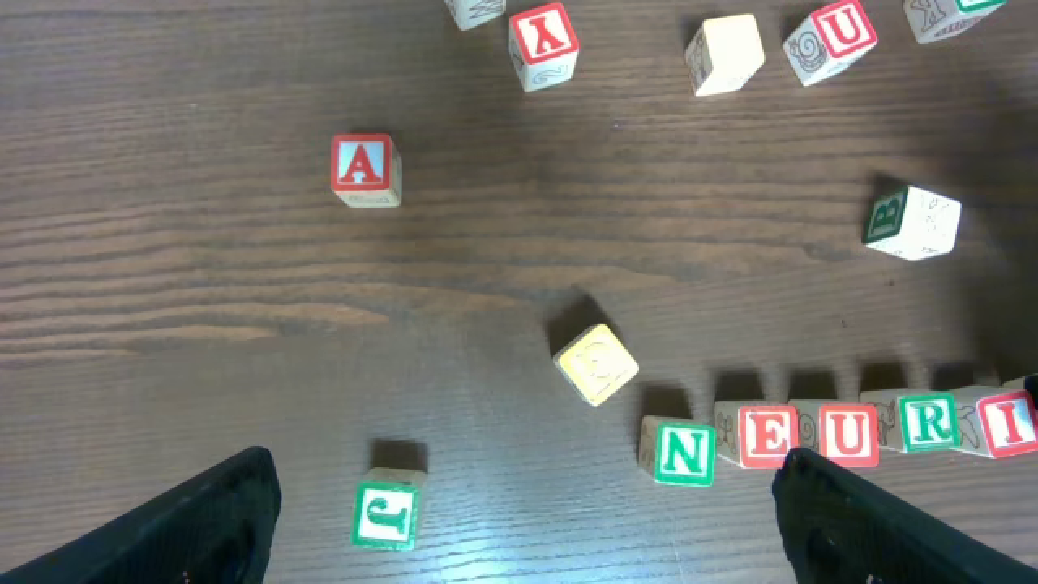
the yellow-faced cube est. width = 0.032 m
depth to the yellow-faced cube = 0.260 m
